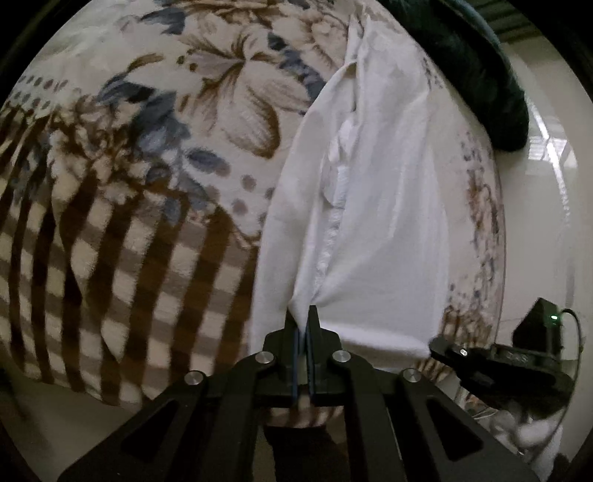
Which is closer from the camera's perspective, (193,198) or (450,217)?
(193,198)

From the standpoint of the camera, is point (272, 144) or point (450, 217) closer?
point (272, 144)

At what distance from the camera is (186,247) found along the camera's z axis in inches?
5.38

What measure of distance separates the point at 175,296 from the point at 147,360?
55mm

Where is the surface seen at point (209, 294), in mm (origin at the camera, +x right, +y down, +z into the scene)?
(-60, 29, 143)

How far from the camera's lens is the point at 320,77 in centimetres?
18.6

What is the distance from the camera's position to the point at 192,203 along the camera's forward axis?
13.8cm

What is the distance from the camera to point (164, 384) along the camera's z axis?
4.87 inches

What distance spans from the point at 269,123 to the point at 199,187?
78mm

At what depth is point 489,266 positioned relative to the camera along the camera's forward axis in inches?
16.80

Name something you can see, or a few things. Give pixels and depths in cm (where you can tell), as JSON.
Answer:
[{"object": "green light", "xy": [554, 317]}, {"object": "white garment", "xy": [374, 223]}, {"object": "patterned blanket", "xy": [148, 167], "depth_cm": 12.1}, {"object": "dark green fuzzy cloth", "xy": [478, 74]}]

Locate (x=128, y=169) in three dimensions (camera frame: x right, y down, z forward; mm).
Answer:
(-116, -56, 114)

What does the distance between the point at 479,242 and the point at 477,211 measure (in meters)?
0.068

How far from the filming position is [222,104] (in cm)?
14.1

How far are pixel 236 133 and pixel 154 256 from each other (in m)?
0.106

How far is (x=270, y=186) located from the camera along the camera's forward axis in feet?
0.540

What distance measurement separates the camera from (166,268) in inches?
5.13

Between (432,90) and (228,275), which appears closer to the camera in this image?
(228,275)
